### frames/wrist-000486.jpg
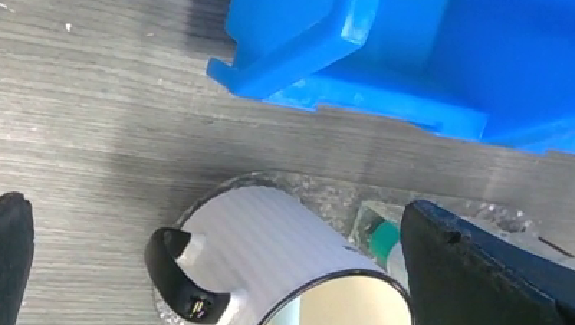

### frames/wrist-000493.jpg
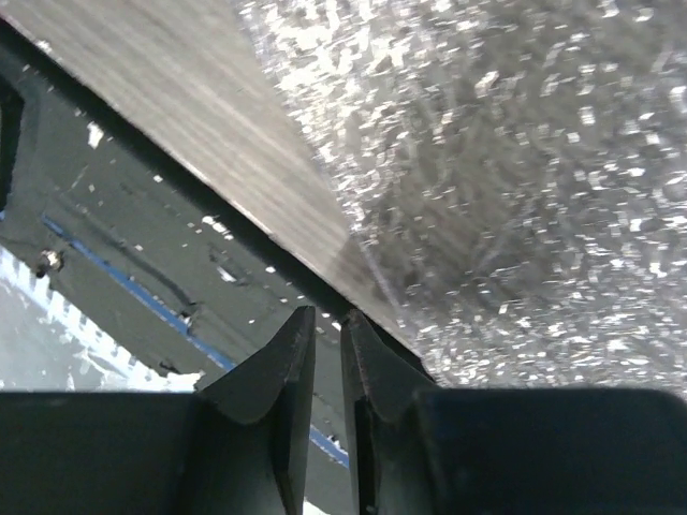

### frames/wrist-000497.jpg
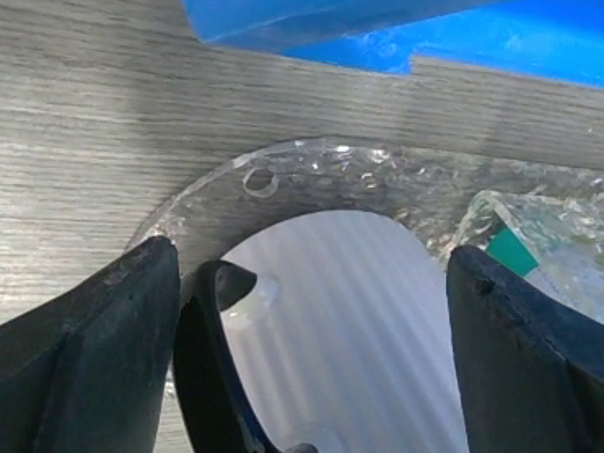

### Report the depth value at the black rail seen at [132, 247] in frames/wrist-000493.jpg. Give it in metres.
0.190 m

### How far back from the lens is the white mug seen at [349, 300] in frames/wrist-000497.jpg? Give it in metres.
0.179 m

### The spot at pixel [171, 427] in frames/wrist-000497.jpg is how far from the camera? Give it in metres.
0.267 m

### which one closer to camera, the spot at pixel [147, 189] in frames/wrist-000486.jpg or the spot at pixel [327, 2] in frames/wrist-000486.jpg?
The spot at pixel [327, 2] in frames/wrist-000486.jpg

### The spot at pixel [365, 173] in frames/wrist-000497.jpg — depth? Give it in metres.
0.213 m

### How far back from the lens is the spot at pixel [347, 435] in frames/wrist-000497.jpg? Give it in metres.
0.148 m

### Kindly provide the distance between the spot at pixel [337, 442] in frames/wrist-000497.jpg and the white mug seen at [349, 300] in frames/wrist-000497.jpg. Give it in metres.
0.041 m

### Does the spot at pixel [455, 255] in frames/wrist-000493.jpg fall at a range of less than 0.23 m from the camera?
Yes

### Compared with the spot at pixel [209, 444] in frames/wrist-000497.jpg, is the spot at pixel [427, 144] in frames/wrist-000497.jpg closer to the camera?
No

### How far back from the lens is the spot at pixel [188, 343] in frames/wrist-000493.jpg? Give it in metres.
0.204 m

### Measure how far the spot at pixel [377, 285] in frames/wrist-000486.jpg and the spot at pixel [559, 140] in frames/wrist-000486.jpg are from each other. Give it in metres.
0.150 m

